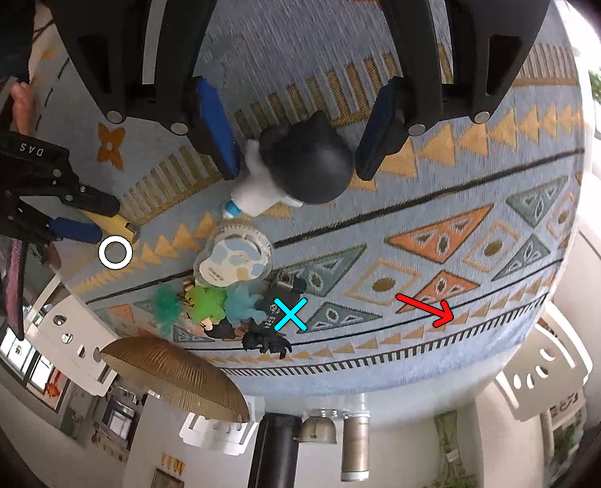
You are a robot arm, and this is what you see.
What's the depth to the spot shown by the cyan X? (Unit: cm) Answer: around 20.9 centimeters
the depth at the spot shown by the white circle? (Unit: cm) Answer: around 18.8 centimeters
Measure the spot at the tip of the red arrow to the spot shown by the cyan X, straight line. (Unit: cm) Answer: around 16.3 centimeters
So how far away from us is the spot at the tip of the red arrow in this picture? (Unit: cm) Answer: around 19.8 centimeters
